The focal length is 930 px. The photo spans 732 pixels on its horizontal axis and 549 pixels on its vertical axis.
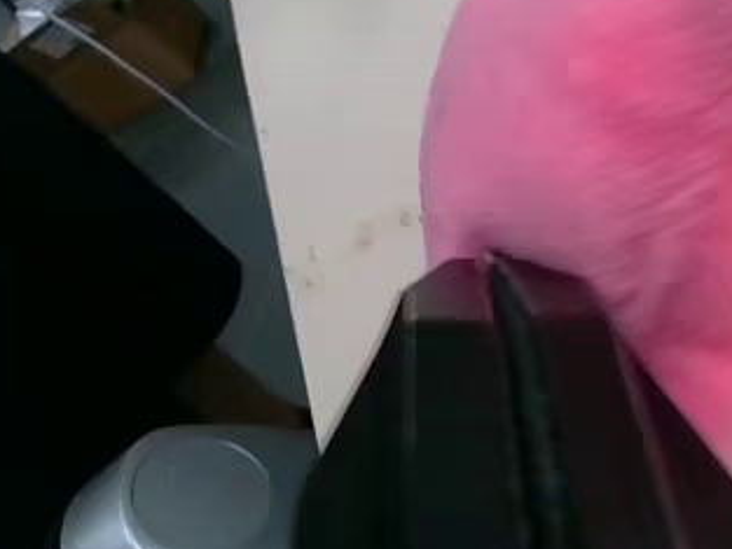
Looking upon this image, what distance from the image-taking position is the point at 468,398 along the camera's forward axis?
6.5 cm

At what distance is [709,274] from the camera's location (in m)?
0.079

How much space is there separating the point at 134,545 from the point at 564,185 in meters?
0.322

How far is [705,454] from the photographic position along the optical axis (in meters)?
0.065

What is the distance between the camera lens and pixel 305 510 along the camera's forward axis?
64 mm

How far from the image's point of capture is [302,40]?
0.880ft

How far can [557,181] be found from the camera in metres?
0.078

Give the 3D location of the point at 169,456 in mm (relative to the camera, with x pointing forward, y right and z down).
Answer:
(387, -80, 74)

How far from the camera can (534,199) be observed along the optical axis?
0.081m

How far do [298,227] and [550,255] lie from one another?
147mm

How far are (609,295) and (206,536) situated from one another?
1.028 feet

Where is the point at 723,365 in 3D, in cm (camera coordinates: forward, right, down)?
(8.7, 3.4, 0.9)

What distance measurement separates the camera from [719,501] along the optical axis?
0.062m

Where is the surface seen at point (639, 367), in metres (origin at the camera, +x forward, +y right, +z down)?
(0.068, 0.020, 0.007)

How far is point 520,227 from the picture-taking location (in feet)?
0.271
